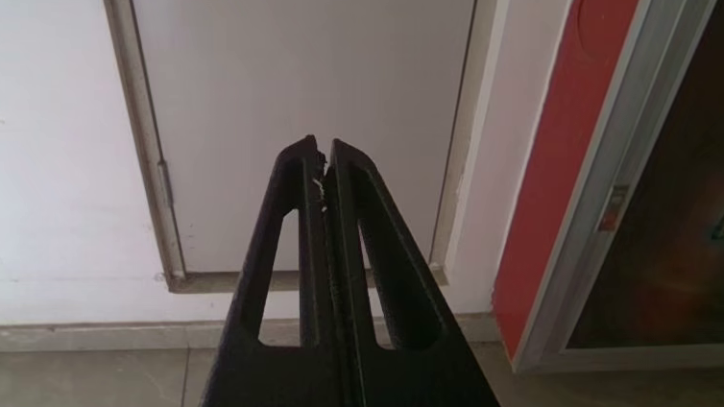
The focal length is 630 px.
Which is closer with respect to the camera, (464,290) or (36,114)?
(36,114)

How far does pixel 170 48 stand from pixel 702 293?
942 millimetres

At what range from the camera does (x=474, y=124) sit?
106.7 centimetres

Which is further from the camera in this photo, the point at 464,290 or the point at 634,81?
the point at 464,290

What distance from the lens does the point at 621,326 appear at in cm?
114.8

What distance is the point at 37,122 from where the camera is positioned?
96.2cm

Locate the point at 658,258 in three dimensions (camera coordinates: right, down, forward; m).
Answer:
(0.447, 0.084, 1.033)

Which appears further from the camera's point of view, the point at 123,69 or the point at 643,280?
the point at 643,280

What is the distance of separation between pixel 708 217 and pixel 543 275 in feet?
0.789

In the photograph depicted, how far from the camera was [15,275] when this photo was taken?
1205 mm

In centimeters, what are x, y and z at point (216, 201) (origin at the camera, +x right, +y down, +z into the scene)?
(-27.6, -0.5, 115.3)

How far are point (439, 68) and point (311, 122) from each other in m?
0.224

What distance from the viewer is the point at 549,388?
1343 millimetres

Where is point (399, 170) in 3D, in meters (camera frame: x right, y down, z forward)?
(0.064, -0.060, 1.140)

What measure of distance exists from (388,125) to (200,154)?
13.06 inches

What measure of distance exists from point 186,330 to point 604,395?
2.845ft

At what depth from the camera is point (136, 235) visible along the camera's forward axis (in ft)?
3.792

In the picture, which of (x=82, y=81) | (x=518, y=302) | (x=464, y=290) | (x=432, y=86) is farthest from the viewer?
(x=464, y=290)

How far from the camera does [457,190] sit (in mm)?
1170

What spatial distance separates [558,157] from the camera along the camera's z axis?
3.205ft

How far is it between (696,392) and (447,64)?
0.869 meters

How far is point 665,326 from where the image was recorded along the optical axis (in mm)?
1162

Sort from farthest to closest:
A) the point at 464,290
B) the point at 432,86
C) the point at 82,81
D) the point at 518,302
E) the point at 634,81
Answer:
the point at 464,290 → the point at 518,302 → the point at 432,86 → the point at 82,81 → the point at 634,81
